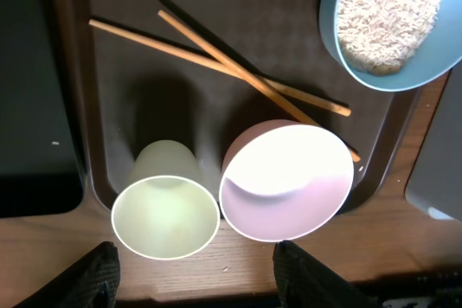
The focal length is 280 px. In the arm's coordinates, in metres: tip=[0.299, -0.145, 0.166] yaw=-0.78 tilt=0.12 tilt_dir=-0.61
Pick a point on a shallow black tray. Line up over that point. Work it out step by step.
Shallow black tray: at (154, 98)
Going straight down, the gripper lands at: (170, 111)
Offset right in the picture ~ -0.014 m
Offset up in the picture ~ 0.013 m
Picture right, in the arm's axes = (cos(yaw), sin(yaw)) = (cos(-0.78), sin(-0.78)) = (0.711, -0.703)
Picture up, in the arm's axes = (-sin(yaw), cos(yaw)) = (0.703, 0.711)
Move = offset right * picture right + offset up * picture up = -0.014 * (0.711, -0.703) + 0.013 * (0.703, 0.711) = (-0.001, 0.019) m
Goal = tip + move = (0.299, -0.145) + (-0.001, 0.019) = (0.298, -0.126) m
Distance to move = sqrt((-0.001)**2 + 0.019**2) = 0.019 m
Already lined up (within 0.02 m)? 0.019 < 0.02, so yes
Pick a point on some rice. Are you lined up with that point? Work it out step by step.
Rice: at (385, 26)
Going straight down, the gripper lands at: (170, 111)
Offset right in the picture ~ 0.174 m
Offset up in the picture ~ 0.073 m
Picture right, in the arm's axes = (cos(yaw), sin(yaw)) = (cos(-0.78), sin(-0.78)) = (0.711, -0.703)
Picture up, in the arm's axes = (-sin(yaw), cos(yaw)) = (0.703, 0.711)
Move = offset right * picture right + offset up * picture up = 0.174 * (0.711, -0.703) + 0.073 * (0.703, 0.711) = (0.175, -0.070) m
Goal = tip + move = (0.299, -0.145) + (0.175, -0.070) = (0.474, -0.215) m
Distance to move = sqrt(0.175**2 + (-0.070)**2) = 0.188 m
Lined up (within 0.02 m)? 0.188 >= 0.02, so no
